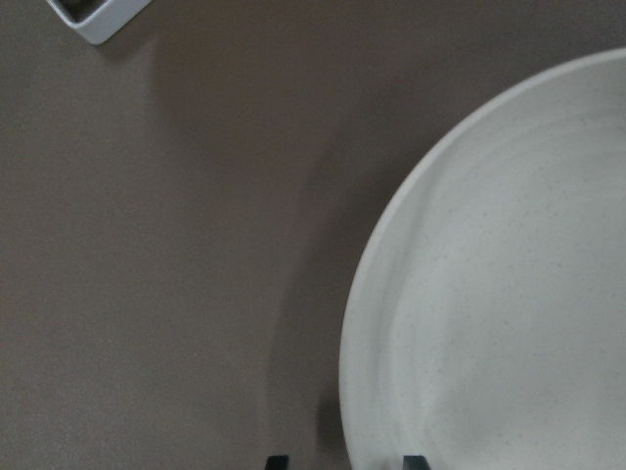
camera depth of the point at column 311, row 294: 6.7 inches.
the point at column 403, row 130 distance from lens: 6.7 inches.
distance camera to the point at column 256, row 358: 6.7 inches.
the point at column 421, row 447 camera depth: 6.3 inches.
3D distance between the point at column 492, row 350 and the point at column 417, row 27: 4.8 inches.
